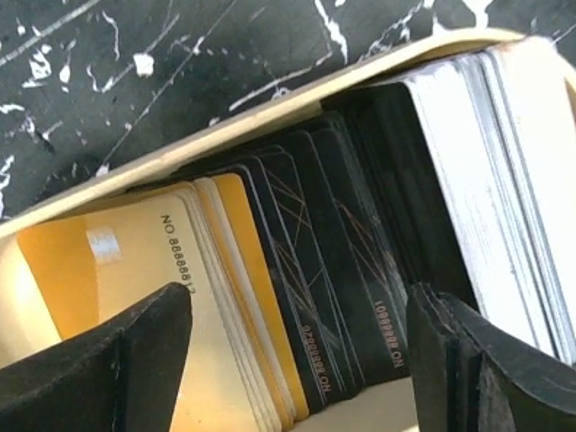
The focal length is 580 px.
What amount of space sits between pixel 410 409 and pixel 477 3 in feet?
0.42

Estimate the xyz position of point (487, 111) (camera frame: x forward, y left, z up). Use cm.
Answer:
(12.8, -4.5, 2.4)

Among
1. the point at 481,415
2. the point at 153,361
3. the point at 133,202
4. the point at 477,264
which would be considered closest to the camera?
the point at 481,415

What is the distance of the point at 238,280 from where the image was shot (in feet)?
0.56

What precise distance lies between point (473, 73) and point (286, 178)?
6.2 cm

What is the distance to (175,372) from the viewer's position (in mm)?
133

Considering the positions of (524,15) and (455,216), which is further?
(524,15)

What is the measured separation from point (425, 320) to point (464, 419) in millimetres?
32

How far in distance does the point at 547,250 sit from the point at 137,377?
98 millimetres

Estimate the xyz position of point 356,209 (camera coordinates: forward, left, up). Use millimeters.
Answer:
(169, -20, 2)

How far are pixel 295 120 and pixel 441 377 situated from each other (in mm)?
84

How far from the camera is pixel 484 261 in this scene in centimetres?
13.6

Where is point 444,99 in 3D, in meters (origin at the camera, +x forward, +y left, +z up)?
(0.127, -0.035, 0.026)

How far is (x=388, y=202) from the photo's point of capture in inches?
6.67

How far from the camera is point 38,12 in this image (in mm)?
172

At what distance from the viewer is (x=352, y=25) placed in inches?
6.98

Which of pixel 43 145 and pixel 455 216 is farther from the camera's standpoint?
pixel 43 145

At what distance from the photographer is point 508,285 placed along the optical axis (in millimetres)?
137

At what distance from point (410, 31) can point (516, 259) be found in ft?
0.27

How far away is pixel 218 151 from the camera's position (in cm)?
16.1

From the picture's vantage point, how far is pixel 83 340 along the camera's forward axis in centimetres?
10.3

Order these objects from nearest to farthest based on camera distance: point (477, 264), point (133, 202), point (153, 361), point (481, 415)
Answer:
1. point (481, 415)
2. point (153, 361)
3. point (477, 264)
4. point (133, 202)

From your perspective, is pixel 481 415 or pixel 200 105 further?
pixel 200 105
